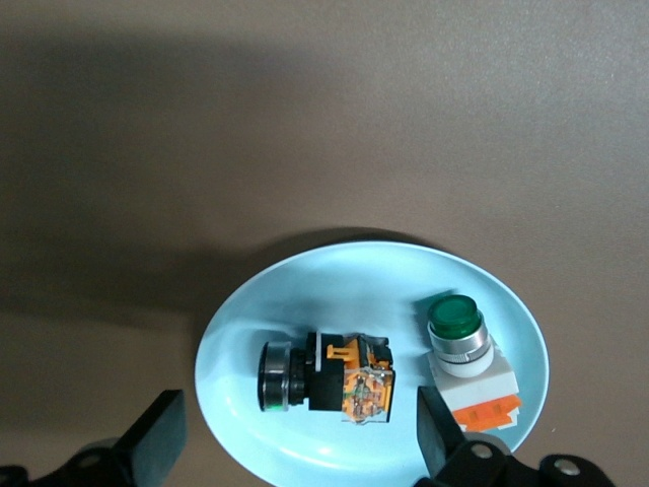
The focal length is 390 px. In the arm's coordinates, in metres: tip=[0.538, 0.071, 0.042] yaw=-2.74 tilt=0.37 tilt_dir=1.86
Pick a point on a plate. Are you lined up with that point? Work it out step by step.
Plate: at (372, 288)
Where the gripper would land: (311, 333)
Offset right in the picture ≈ 0.031 m
Offset up in the picture ≈ 0.024 m
Picture right, in the arm's axes = (cos(yaw), sin(yaw)) = (cos(-2.74), sin(-2.74)) = (-0.920, -0.391)
Picture up, in the arm's axes = (-sin(yaw), cos(yaw)) = (0.391, -0.920)
Move = offset right × picture right + offset up × picture up = 0.031 × (-0.920, -0.391) + 0.024 × (0.391, -0.920) = (-0.019, -0.034) m
Goal = tip + move = (0.538, 0.071) + (-0.019, -0.034) = (0.519, 0.037) m
Distance to move = √((-0.019)² + (-0.034)²) = 0.039 m
Lined up (within 0.02 m)? 0.039 ≥ 0.02, so no
